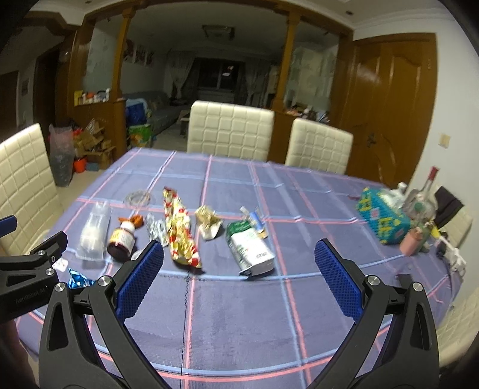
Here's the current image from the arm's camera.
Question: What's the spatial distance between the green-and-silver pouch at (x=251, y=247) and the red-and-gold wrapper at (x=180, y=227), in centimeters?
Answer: approx. 14.0 centimeters

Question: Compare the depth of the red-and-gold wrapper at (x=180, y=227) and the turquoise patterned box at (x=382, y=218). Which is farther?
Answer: the turquoise patterned box

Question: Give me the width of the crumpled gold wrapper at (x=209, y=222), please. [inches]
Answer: approx. 2.7 inches

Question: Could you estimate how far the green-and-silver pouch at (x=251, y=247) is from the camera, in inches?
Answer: approx. 11.8 inches

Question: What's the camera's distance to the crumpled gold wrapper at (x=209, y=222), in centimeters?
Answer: approx. 35.3 centimeters

